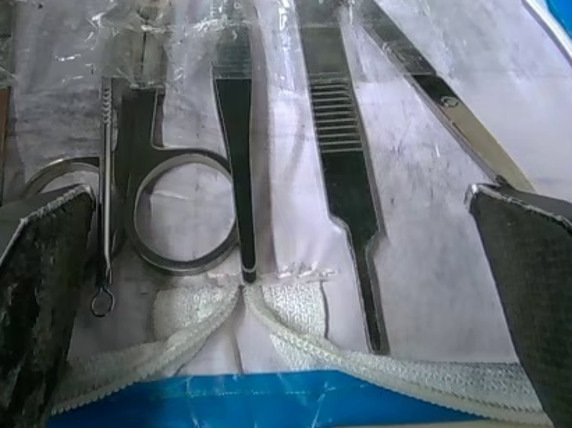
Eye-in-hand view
[INFO] the spot at pixel <508, 252> distance to camera (inches): 3.6
[INFO] deeper object, the spot at pixel <454, 278> vs the spot at pixel <454, 91>: spot at pixel <454, 91>
[INFO] estimated depth of the instruments at pixel <230, 103> (inches): 4.4
[INFO] the spot at pixel <309, 238> distance to camera (inches): 4.0
[INFO] the spot at pixel <209, 254> vs the spot at pixel <77, 54> closest: spot at pixel <209, 254>
